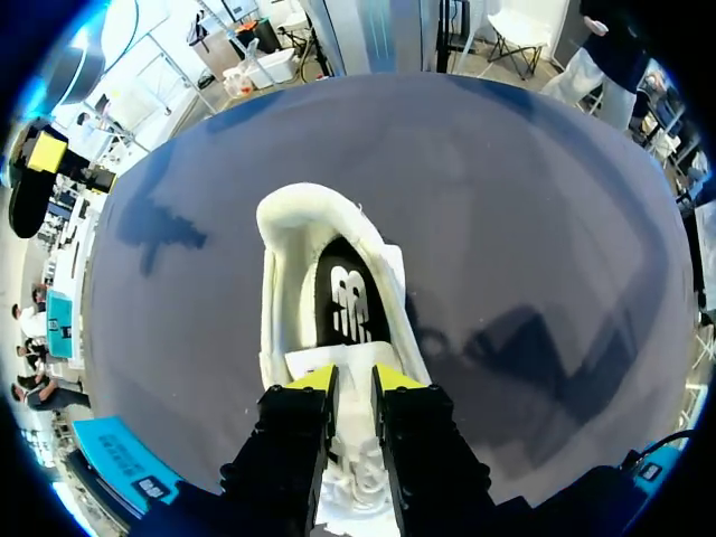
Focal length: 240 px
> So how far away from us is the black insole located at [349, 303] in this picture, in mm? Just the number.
163
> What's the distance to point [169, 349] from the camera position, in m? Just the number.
0.227
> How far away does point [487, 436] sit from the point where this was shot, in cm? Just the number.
15.1
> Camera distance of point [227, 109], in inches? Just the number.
12.3
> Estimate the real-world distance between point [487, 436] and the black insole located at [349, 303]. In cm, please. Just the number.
17.6
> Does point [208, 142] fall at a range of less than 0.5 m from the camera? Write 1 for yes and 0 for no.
1
